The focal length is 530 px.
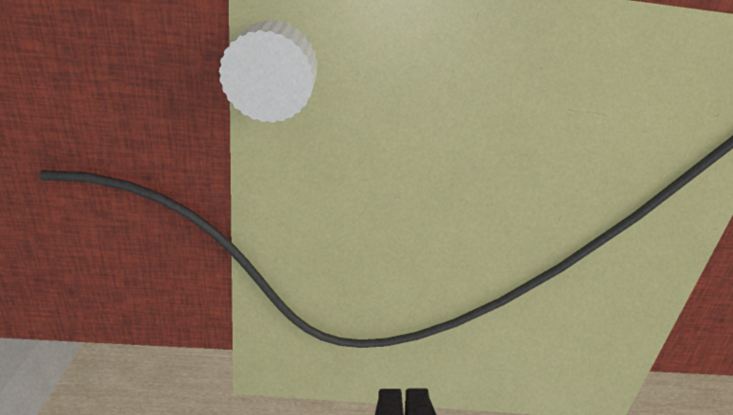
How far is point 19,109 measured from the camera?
311 mm

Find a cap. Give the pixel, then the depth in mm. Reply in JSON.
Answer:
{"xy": [269, 71], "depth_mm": 270}

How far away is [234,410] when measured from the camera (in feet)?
5.690

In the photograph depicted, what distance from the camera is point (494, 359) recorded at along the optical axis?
41.4 cm

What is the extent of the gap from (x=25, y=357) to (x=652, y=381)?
5.883 feet

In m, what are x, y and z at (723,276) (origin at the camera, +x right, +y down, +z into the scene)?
(0.258, 0.050, 0.377)

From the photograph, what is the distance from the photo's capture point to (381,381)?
426 millimetres

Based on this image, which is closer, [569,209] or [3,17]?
[3,17]

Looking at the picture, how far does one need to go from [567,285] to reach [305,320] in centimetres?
19.2

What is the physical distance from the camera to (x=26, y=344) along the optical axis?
1319mm

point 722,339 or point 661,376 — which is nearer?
point 722,339

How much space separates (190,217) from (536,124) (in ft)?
0.737

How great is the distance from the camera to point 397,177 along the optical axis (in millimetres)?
333

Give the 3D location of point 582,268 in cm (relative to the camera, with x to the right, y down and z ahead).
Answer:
(15.3, 4.3, 37.0)

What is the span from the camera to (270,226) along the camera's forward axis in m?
0.351

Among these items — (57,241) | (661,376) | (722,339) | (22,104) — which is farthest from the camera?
(661,376)

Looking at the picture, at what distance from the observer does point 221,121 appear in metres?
0.316

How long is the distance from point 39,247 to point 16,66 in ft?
0.412
